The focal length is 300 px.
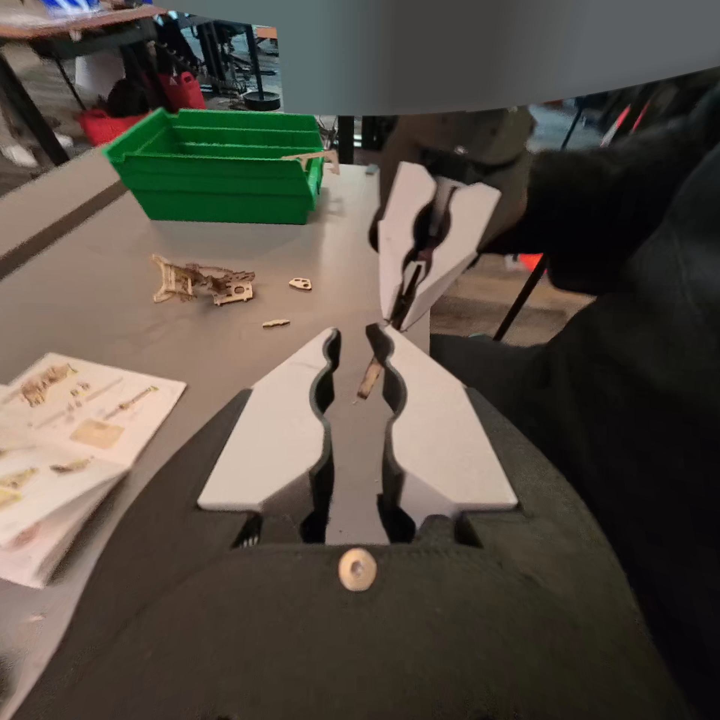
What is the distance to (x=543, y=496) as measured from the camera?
2.52 inches

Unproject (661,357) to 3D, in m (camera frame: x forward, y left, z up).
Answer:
(0.167, -0.166, 0.001)

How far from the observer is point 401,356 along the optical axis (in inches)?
4.31

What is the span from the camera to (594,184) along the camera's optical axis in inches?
10.77

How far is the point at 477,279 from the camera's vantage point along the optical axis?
1.533 m

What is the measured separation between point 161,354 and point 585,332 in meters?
0.411

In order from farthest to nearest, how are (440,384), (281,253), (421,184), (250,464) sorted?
1. (281,253)
2. (421,184)
3. (440,384)
4. (250,464)

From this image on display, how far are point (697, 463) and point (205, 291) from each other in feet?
1.545

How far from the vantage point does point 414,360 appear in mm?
107

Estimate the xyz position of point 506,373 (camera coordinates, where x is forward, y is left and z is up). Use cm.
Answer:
(35.0, -17.0, -1.5)

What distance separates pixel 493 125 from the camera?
0.183 m

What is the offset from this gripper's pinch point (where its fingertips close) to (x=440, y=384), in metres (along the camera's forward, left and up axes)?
(-0.056, -0.025, -0.023)

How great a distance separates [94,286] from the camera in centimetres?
40.3

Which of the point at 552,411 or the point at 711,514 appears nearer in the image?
the point at 711,514

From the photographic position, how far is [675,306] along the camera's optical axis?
173mm

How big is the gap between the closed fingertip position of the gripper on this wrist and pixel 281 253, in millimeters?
365

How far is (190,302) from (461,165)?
351mm

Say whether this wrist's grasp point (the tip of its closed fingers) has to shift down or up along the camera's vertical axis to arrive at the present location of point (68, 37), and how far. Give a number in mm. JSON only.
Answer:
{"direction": "up", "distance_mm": 1703}

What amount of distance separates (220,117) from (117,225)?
0.270m

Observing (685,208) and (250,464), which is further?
(685,208)

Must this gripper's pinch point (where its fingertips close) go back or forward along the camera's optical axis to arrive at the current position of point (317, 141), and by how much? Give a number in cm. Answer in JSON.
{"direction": "forward", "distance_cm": 42.9}

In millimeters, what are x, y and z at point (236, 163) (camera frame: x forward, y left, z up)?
(428, 174, 278)

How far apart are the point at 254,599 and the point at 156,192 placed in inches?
23.38

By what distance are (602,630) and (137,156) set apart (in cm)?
60.5

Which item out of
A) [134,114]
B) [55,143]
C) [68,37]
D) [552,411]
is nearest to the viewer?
[552,411]

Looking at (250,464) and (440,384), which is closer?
(250,464)

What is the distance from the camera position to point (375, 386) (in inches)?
12.78
